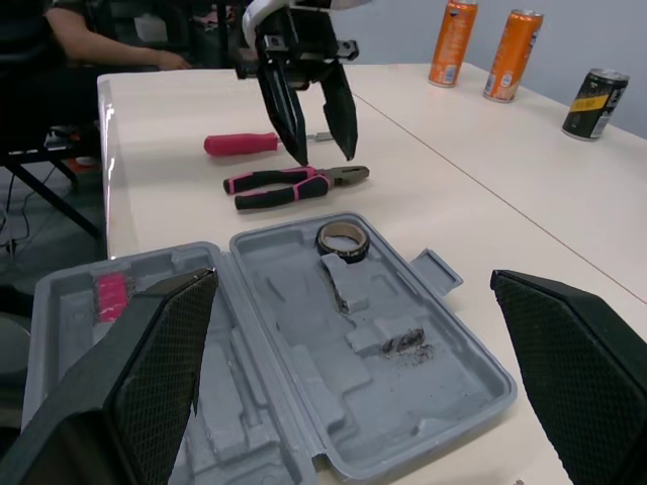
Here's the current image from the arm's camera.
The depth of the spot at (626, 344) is 6.4 cm.
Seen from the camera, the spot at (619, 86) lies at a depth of 53.4 cm.
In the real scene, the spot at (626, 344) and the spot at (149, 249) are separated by 32.6 cm, point to point.
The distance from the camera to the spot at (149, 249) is 32.5 cm.
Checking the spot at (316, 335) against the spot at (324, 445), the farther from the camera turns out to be the spot at (316, 335).
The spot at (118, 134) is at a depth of 47.7 cm.
